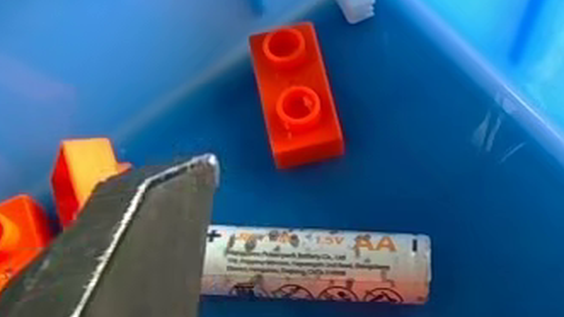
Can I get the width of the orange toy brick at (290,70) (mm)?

15

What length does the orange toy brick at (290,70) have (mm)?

31

